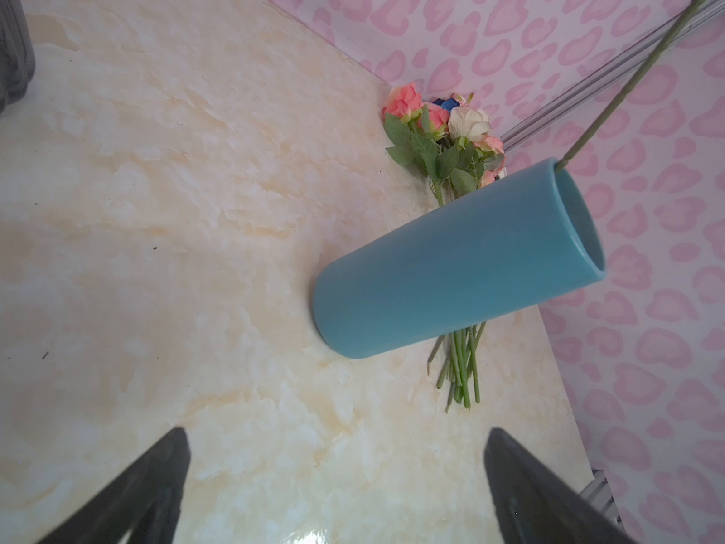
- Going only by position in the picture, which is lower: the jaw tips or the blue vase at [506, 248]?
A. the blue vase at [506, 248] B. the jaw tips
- B.
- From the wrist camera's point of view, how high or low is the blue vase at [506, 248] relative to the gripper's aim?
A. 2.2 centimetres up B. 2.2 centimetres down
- A.
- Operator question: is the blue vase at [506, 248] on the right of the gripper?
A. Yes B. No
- A.
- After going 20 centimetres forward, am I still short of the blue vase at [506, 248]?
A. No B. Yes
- A.
